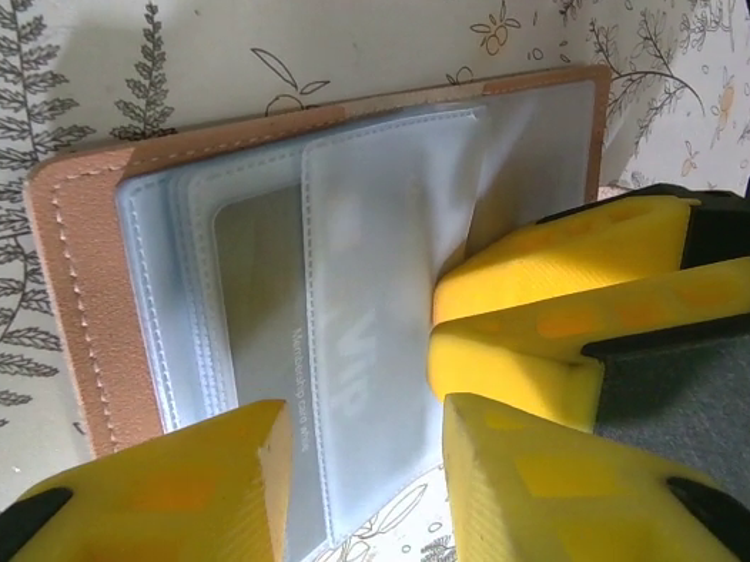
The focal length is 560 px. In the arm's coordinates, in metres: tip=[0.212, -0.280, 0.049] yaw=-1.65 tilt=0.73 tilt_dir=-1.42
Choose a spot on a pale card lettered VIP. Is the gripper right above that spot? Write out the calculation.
Pale card lettered VIP: pixel (350, 348)
Spot straight below the gripper: (290, 368)
Offset right in the picture: about 0.015 m
Offset up in the picture: about -0.002 m
Picture right, in the arm's axes = (cos(yaw), sin(yaw)) = (cos(-1.65), sin(-1.65)) = (-0.079, -0.997)
Picture up, in the arm's axes = (-sin(yaw), cos(yaw)) = (0.997, -0.079)
Move = offset right * picture right + offset up * picture up = 0.015 * (-0.079, -0.997) + (-0.002) * (0.997, -0.079) = (-0.003, -0.015) m
Goal = tip + move = (0.212, -0.280) + (-0.003, -0.015) = (0.209, -0.295) m
Distance to move = sqrt((-0.003)^2 + (-0.015)^2) = 0.015 m
Lined up (within 0.02 m)? 0.015 < 0.02, so yes
